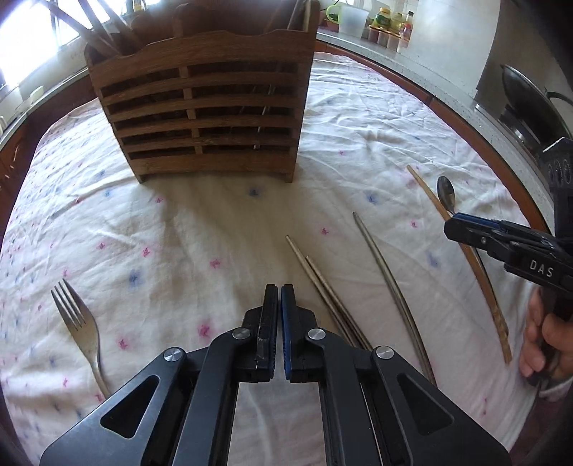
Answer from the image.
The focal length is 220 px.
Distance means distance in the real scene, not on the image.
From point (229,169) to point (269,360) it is 14.1 cm.
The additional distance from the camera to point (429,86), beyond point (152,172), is 17.3 cm.
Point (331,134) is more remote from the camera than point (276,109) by 9.3 cm.
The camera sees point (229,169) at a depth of 16.7 cm.
